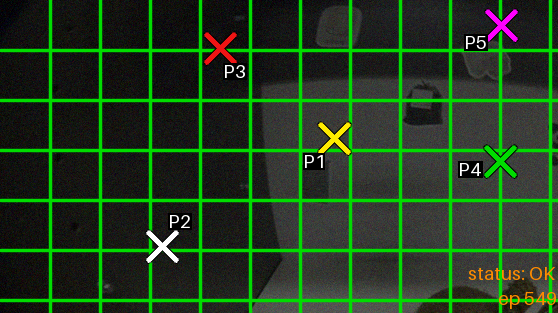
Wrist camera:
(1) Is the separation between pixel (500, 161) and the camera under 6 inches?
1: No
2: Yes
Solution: 1
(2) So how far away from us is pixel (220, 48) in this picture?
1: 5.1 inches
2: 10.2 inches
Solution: 2
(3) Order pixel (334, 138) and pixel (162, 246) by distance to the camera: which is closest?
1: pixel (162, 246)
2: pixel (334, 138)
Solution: 1
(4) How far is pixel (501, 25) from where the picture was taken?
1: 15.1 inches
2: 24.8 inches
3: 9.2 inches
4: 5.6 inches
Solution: 3
